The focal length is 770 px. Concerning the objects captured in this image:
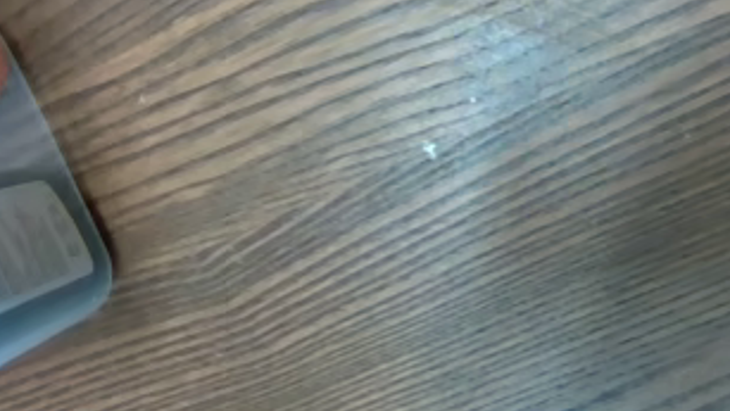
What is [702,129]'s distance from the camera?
8.55 inches

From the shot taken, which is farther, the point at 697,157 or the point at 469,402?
the point at 469,402

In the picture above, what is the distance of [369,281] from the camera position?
257mm

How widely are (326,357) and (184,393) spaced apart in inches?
2.26

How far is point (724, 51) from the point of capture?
21.1 centimetres

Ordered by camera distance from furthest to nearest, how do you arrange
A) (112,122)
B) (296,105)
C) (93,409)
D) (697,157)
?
(93,409)
(112,122)
(296,105)
(697,157)

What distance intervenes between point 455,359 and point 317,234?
62 millimetres

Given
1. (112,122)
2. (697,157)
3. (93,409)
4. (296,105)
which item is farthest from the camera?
(93,409)

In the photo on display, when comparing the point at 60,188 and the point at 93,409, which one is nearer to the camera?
the point at 60,188

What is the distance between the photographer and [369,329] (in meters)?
0.260

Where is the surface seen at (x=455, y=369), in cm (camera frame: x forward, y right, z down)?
(25.4, 3.0, 5.4)

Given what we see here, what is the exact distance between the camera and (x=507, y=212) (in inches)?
9.42

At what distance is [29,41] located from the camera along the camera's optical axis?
0.279 metres

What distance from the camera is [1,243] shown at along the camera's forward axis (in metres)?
0.237

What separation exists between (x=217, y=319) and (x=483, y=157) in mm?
110

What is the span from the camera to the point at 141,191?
0.276m

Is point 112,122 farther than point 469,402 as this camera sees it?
Yes

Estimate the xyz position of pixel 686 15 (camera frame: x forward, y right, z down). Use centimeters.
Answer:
(21.3, 9.3, -5.5)

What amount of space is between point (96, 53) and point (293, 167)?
80 millimetres

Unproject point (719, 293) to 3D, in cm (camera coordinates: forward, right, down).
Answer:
(22.4, 10.8, 2.7)

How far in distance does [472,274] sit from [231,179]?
0.087 metres

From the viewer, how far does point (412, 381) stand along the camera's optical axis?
25.9 cm

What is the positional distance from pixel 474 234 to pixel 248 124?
0.083 m
